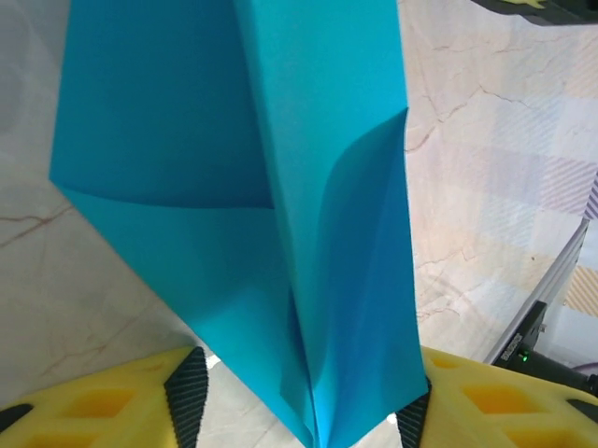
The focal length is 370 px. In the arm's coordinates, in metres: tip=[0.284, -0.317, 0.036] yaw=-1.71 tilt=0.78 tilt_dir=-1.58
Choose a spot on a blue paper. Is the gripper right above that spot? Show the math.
Blue paper: at (229, 139)
Spot straight below the gripper: (296, 363)
Gap right in the picture ≈ -0.010 m
Gap up in the picture ≈ 0.056 m
Picture right, in the arm's axes = (cos(yaw), sin(yaw)) = (cos(-1.71), sin(-1.71)) = (-0.139, -0.990)
Picture up, in the arm's axes = (-sin(yaw), cos(yaw)) = (0.990, -0.139)
Move = gap right × picture right + gap up × picture up = -0.010 × (-0.139, -0.990) + 0.056 × (0.990, -0.139) = (0.057, 0.002) m
New position = tip + move = (0.284, -0.317) + (0.057, 0.002) = (0.341, -0.315) m
Length of the move = √(0.057² + 0.002²) = 0.057 m
Lined up (within 0.02 m)? 0.057 ≥ 0.02, so no
